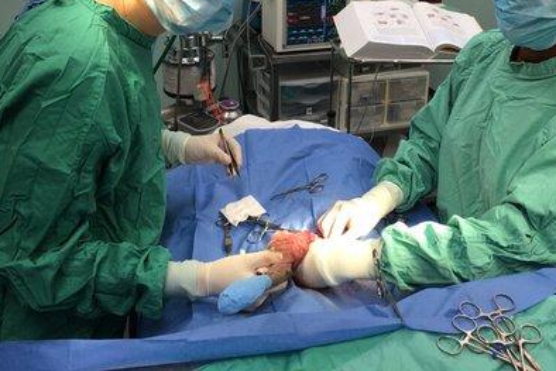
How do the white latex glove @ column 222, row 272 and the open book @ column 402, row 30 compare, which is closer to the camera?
It looks like the white latex glove is nearer.
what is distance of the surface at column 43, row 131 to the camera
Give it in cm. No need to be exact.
About 113 centimetres.
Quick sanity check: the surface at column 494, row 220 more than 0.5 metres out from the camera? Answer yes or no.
yes
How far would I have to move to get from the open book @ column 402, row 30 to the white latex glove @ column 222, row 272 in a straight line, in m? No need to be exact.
That's roughly 0.94 metres.
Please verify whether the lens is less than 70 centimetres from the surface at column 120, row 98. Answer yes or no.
no
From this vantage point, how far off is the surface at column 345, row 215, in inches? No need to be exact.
Depth: 56 inches.
